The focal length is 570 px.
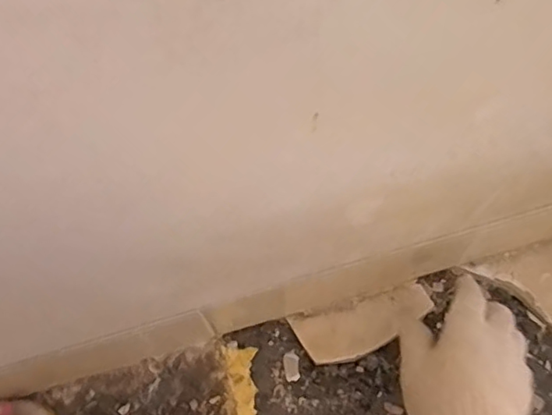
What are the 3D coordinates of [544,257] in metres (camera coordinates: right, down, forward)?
(0.279, 0.051, 0.595)

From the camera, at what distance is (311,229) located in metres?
0.399

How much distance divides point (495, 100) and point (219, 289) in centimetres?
23.6

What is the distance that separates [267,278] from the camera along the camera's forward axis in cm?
44.8

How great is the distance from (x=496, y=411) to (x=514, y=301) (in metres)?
0.219

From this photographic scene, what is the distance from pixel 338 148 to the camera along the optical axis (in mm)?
318

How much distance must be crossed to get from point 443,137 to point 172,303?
237 mm

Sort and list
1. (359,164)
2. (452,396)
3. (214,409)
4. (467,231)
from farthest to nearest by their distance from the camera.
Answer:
(214,409), (467,231), (452,396), (359,164)

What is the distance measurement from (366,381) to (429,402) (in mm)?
150

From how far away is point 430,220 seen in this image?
0.456 meters

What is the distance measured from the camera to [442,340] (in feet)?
1.442

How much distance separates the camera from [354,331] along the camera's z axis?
56.6cm

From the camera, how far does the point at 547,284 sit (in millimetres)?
581

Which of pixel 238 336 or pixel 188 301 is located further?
pixel 238 336

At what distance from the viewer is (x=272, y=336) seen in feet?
1.890

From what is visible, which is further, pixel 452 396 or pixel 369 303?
pixel 369 303

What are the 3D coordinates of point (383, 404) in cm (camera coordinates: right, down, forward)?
(10.3, 18.7, 54.5)

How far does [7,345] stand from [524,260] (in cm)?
48.9

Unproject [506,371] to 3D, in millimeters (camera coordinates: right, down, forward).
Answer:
(169, 120, 421)

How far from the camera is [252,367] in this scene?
1.854 ft

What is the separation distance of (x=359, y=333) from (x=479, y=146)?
26.7cm

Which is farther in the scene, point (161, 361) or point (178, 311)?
point (161, 361)

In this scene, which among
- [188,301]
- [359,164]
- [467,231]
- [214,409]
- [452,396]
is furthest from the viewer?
[214,409]
